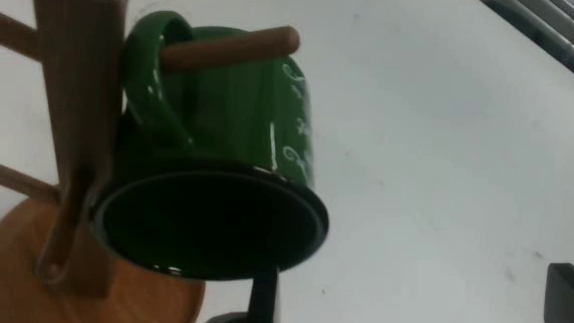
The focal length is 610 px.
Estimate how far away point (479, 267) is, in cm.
53.9
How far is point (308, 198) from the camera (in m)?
0.222
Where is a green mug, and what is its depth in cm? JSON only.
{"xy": [208, 199], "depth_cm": 28.5}
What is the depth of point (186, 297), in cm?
44.3
